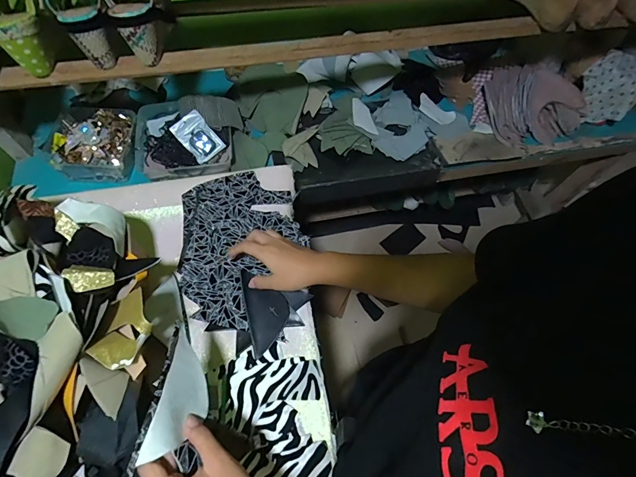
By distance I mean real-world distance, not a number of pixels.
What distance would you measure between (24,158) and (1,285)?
1.800 feet

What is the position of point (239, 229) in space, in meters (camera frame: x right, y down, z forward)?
(-0.132, -0.015, 0.616)

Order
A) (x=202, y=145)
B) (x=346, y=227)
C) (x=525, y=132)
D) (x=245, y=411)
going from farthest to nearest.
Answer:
(x=346, y=227)
(x=525, y=132)
(x=202, y=145)
(x=245, y=411)

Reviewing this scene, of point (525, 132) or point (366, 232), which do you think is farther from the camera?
point (366, 232)

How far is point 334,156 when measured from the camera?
860mm

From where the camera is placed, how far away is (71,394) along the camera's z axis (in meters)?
0.370

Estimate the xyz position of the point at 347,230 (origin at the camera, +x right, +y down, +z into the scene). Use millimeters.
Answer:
(121, -33, 1485)

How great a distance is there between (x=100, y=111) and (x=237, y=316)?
0.583 m

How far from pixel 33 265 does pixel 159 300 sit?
0.162 metres

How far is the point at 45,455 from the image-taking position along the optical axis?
0.341 m

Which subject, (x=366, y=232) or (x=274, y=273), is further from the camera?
(x=366, y=232)

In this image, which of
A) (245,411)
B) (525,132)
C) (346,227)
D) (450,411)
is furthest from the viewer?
(346,227)

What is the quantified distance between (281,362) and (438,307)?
24.0 centimetres

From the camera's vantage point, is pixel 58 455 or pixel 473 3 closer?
pixel 58 455

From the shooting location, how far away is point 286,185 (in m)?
0.662

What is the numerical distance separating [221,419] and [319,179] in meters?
0.530

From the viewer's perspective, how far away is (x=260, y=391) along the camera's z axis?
1.655 ft

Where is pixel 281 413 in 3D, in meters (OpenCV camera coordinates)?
(-0.049, 0.240, 0.503)

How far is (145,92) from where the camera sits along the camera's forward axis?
0.921 m

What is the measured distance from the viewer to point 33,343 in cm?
38.2

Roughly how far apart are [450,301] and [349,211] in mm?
855

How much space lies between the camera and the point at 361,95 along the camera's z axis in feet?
3.131

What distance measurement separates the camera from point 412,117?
0.912 m
